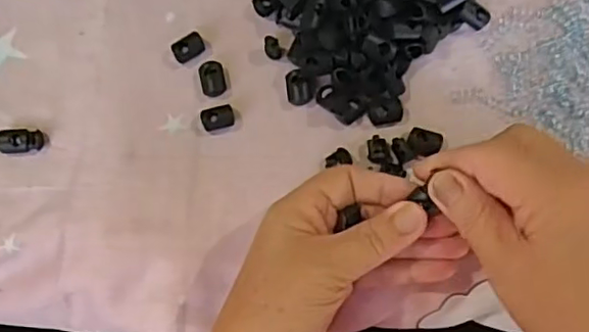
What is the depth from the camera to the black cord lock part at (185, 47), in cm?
38.7
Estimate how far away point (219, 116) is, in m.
0.376
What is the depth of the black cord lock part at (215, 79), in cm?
38.5
